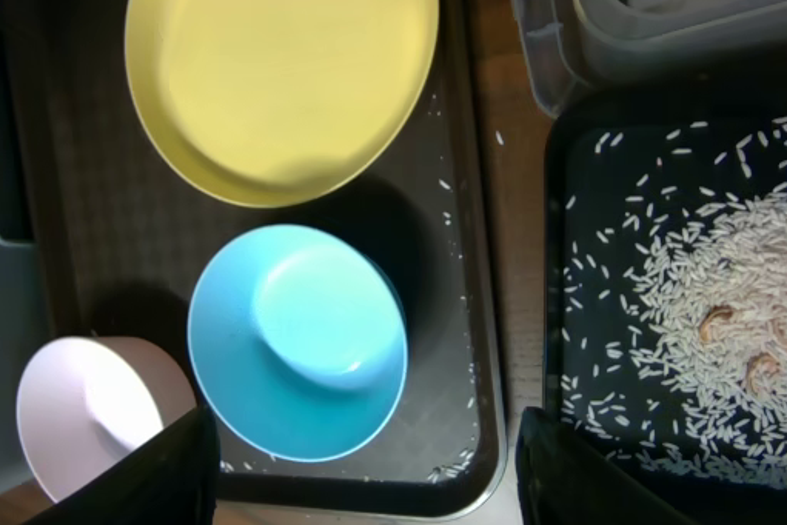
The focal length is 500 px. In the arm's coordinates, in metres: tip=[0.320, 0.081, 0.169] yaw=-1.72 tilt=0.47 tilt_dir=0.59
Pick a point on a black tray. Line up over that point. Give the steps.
Black tray: pixel (131, 231)
Where the gripper would land: (472, 306)
Error right in the image ≈ -0.221 m
Error up in the image ≈ 0.037 m
Image right, in the arm's axes = (cos(yaw), sin(yaw)) = (cos(-1.72), sin(-1.72)) = (-0.149, -0.989)
Image up, in the arm's axes = (-sin(yaw), cos(yaw)) = (0.989, -0.149)
Move = error right * image right + error up * image up = -0.221 * (-0.149, -0.989) + 0.037 * (0.989, -0.149) = (0.070, 0.213) m
Goal = tip + move = (0.320, 0.081) + (0.070, 0.213) = (0.390, 0.294) m
Length of the move = sqrt(0.070^2 + 0.213^2) = 0.224 m
Lined up before the move (within 0.02 m)? 0.224 >= 0.02, so no
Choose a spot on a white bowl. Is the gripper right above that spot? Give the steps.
White bowl: pixel (105, 391)
Where the gripper would land: (472, 306)
Error right in the image ≈ -0.246 m
Error up in the image ≈ -0.074 m
Image right, in the arm's axes = (cos(yaw), sin(yaw)) = (cos(-1.72), sin(-1.72)) = (-0.149, -0.989)
Image up, in the arm's axes = (-sin(yaw), cos(yaw)) = (0.989, -0.149)
Move = error right * image right + error up * image up = -0.246 * (-0.149, -0.989) + (-0.074) * (0.989, -0.149) = (-0.037, 0.254) m
Goal = tip + move = (0.320, 0.081) + (-0.037, 0.254) = (0.283, 0.335) m
Length of the move = sqrt((-0.037)^2 + 0.254^2) = 0.257 m
Lined up (within 0.02 m)? 0.257 >= 0.02, so no
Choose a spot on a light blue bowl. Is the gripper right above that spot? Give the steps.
Light blue bowl: pixel (296, 321)
Where the gripper would land: (472, 306)
Error right in the image ≈ -0.100 m
Error up in the image ≈ -0.014 m
Image right, in the arm's axes = (cos(yaw), sin(yaw)) = (cos(-1.72), sin(-1.72)) = (-0.149, -0.989)
Image up, in the arm's axes = (-sin(yaw), cos(yaw)) = (0.989, -0.149)
Move = error right * image right + error up * image up = -0.100 * (-0.149, -0.989) + (-0.014) * (0.989, -0.149) = (0.001, 0.101) m
Goal = tip + move = (0.320, 0.081) + (0.001, 0.101) = (0.321, 0.182) m
Length of the move = sqrt(0.001^2 + 0.101^2) = 0.101 m
Lined up (within 0.02 m)? 0.101 >= 0.02, so no
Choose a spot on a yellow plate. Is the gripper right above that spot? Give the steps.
Yellow plate: pixel (276, 76)
Where the gripper would land: (472, 306)
Error right in the image ≈ -0.110 m
Error up in the image ≈ 0.124 m
Image right, in the arm's axes = (cos(yaw), sin(yaw)) = (cos(-1.72), sin(-1.72)) = (-0.149, -0.989)
Image up, in the arm's axes = (-sin(yaw), cos(yaw)) = (0.989, -0.149)
Move = error right * image right + error up * image up = -0.110 * (-0.149, -0.989) + 0.124 * (0.989, -0.149) = (0.139, 0.090) m
Goal = tip + move = (0.320, 0.081) + (0.139, 0.090) = (0.459, 0.171) m
Length of the move = sqrt(0.139^2 + 0.090^2) = 0.166 m
Lined up (within 0.02 m)? 0.166 >= 0.02, so no
